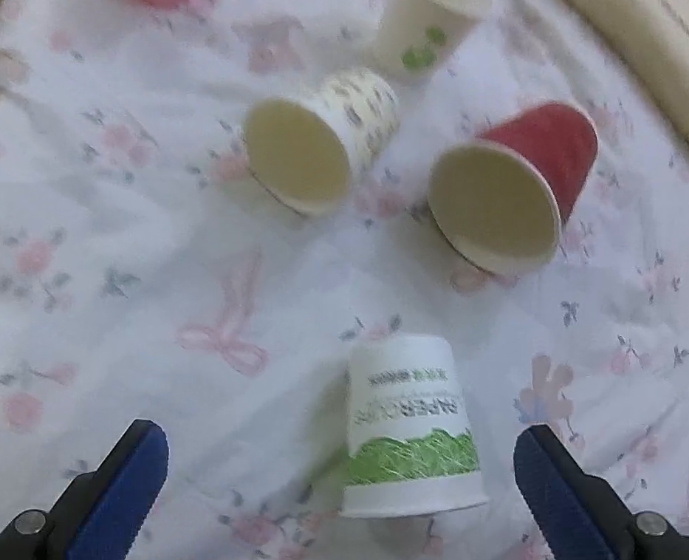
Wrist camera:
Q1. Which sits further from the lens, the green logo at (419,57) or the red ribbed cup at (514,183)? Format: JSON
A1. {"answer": "green logo"}

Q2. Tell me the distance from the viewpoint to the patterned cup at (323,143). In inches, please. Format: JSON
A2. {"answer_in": 8.3}

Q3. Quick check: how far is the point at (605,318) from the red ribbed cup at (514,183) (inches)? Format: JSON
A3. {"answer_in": 5.9}

